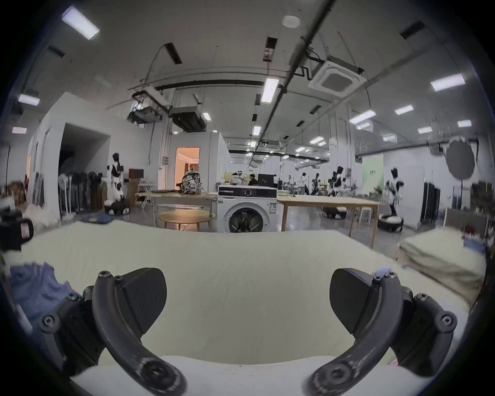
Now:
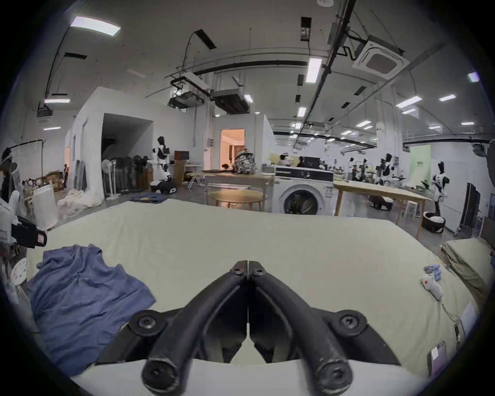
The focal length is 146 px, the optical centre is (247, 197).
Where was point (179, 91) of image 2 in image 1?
[139, 105]
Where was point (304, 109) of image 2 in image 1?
[259, 128]
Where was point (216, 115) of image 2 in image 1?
[174, 132]
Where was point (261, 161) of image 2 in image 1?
[215, 180]
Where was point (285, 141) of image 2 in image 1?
[241, 159]
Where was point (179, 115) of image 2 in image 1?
[136, 131]
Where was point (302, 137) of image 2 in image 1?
[257, 155]
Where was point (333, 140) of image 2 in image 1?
[288, 157]
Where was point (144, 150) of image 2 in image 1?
[99, 166]
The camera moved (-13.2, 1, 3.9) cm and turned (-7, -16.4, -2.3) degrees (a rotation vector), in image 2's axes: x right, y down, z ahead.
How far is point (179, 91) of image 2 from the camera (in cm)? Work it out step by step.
Match in image 1: (139, 105)
Lens distortion: too large to triangulate
Estimated depth: about 422.8 cm
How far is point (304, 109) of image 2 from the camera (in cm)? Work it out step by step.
Match in image 1: (259, 128)
Lens distortion: too large to triangulate
Estimated depth: about 565.3 cm
